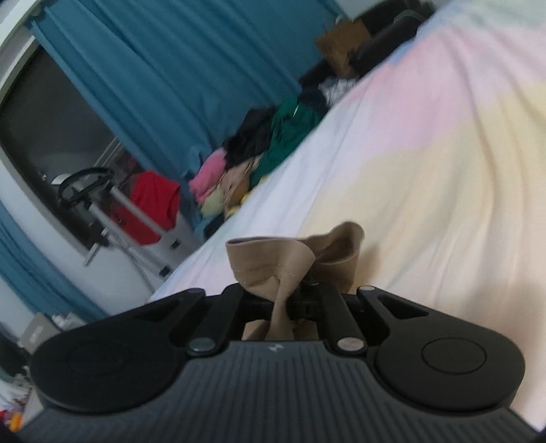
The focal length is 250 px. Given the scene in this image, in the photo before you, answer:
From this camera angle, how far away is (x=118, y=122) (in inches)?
43.12

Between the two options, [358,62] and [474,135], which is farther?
[358,62]

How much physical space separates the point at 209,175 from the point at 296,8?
1173 millimetres

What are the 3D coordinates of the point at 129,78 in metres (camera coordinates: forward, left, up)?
(1.057, 0.798, 0.716)

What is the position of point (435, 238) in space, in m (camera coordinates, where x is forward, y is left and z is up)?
(0.137, -0.099, -0.016)

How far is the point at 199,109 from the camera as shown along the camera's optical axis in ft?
4.085

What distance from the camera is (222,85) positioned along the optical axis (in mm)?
1251

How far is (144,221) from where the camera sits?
3.296ft

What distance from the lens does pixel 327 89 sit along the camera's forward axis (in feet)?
3.583

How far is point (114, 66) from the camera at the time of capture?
1.004 meters

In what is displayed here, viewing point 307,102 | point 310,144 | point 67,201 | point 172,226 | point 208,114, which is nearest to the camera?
point 310,144

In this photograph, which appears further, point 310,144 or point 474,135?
point 310,144

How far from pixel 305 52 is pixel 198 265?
142.5 cm

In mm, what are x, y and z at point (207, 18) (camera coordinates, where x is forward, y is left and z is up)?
(1093, 397, 1102)

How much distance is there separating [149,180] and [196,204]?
269 mm

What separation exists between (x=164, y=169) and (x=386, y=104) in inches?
47.34

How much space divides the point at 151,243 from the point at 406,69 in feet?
3.776

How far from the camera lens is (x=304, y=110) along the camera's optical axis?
87.9 cm

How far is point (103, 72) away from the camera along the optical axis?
98.4 cm

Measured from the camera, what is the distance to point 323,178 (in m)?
0.276

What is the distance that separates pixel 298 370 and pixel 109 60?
62.30 inches

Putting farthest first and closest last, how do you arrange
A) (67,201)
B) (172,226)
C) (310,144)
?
(172,226) > (67,201) > (310,144)

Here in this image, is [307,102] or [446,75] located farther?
[307,102]
